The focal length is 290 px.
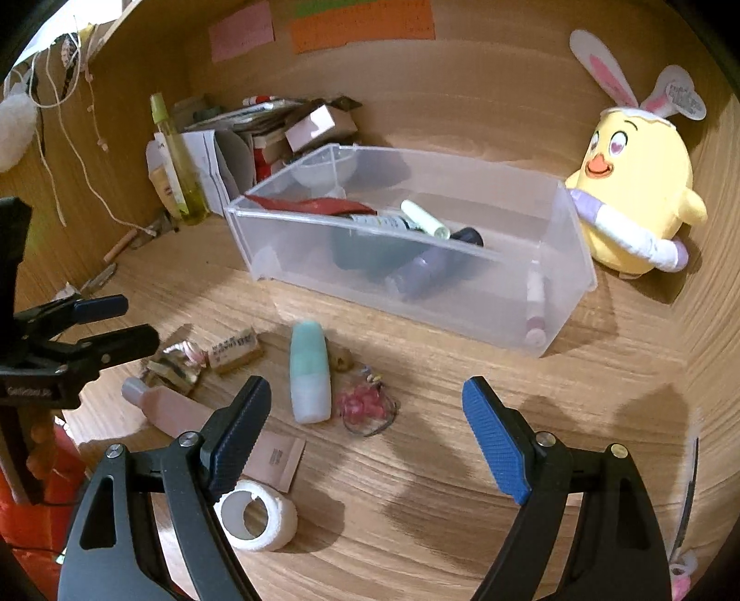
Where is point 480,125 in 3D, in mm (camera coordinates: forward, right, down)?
(289, 147, -231)

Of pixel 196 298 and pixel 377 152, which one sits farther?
pixel 377 152

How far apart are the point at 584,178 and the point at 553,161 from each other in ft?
0.325

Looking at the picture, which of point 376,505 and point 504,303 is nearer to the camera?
point 376,505

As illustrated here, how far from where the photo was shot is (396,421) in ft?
0.503

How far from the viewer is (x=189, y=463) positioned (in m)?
0.057

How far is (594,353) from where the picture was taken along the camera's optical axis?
16.2 centimetres

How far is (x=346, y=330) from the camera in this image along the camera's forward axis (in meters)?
0.204

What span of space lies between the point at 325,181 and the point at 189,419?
10.72 inches

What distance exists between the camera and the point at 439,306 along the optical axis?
18.0cm

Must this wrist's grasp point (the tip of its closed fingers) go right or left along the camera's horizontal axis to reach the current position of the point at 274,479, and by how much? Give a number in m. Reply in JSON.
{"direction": "left", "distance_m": 0.050}

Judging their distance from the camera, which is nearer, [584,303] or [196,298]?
[584,303]

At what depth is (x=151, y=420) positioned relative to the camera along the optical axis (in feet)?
0.471

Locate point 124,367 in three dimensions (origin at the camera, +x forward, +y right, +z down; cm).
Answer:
(19.2, -22.5, 5.7)

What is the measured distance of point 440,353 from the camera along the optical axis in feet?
0.600

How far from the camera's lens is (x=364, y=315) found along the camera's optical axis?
213mm

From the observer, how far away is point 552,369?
16.1 centimetres

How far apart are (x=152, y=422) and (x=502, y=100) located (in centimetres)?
47.0

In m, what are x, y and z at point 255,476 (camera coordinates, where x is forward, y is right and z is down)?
(0.128, -0.060, 0.093)

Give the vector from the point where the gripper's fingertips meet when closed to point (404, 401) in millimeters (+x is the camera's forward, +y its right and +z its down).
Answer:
(32, 23, 20)

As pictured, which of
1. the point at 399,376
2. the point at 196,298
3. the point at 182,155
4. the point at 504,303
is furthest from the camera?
the point at 182,155

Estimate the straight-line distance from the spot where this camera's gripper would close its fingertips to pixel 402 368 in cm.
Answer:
5.4

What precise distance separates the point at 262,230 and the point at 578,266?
0.712 feet

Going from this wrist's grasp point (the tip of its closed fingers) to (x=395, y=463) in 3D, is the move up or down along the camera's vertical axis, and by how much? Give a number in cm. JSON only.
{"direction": "down", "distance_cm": 4.7}

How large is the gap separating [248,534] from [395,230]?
0.611ft

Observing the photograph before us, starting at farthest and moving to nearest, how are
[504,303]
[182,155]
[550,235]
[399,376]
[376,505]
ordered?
[182,155]
[550,235]
[399,376]
[504,303]
[376,505]

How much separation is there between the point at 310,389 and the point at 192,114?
506 millimetres
